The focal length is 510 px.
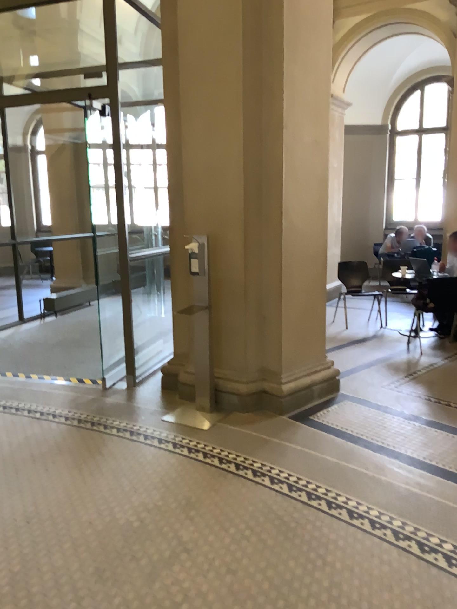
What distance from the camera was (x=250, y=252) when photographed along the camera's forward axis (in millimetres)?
3756

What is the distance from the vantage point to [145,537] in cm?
239

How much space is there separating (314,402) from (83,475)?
6.06 feet

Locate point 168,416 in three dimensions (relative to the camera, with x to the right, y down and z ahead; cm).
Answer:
(-45, 85, 379)

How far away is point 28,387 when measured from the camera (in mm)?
4297

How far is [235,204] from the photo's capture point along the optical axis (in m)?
3.66

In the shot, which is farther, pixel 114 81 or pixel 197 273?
pixel 114 81

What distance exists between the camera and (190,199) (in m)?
3.87

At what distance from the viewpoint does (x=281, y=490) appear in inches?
109

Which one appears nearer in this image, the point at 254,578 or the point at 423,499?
the point at 254,578

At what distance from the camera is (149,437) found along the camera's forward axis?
3.45 meters

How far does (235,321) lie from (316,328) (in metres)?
0.69

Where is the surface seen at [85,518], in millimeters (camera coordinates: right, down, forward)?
(-725, 1089, 2553)

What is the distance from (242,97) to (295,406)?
7.52 ft

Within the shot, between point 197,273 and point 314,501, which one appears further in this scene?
point 197,273

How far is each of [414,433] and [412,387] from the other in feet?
2.88

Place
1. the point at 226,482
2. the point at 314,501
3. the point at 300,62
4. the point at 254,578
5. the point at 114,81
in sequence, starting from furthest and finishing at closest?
the point at 114,81 → the point at 300,62 → the point at 226,482 → the point at 314,501 → the point at 254,578

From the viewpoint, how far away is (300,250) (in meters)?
3.82

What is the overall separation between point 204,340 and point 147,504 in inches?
52.7

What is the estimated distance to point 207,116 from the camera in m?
3.67

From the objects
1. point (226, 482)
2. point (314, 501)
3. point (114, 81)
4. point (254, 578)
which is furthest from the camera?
point (114, 81)

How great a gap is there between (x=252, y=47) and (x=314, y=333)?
7.02 feet

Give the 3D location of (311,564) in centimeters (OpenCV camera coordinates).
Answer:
(36, 113, 219)
